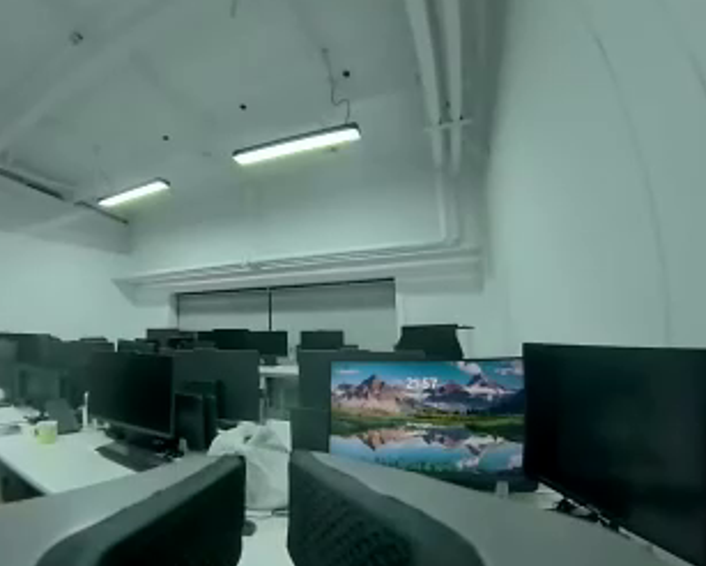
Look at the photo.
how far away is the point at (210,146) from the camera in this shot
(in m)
approx. 3.614 metres

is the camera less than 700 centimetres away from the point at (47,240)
yes

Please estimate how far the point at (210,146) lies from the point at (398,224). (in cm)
approx. 233.6 centimetres

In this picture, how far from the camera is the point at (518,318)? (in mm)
approx. 2594 millimetres

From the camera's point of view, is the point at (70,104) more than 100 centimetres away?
yes

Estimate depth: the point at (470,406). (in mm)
approx. 910 millimetres

